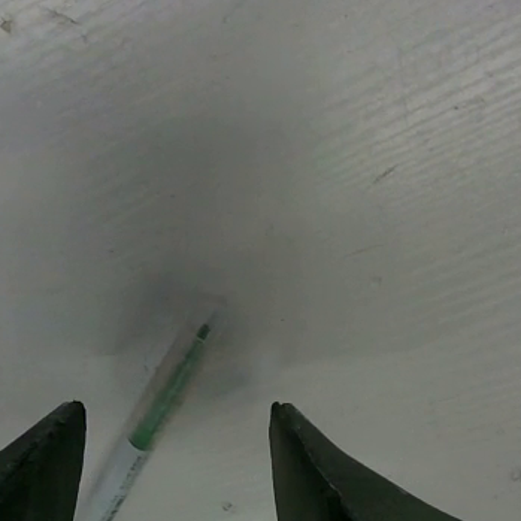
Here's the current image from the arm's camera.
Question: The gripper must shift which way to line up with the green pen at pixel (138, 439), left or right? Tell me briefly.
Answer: Looks like left.

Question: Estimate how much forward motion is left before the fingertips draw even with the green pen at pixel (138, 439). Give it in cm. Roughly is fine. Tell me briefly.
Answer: Close to 1 centimeter.

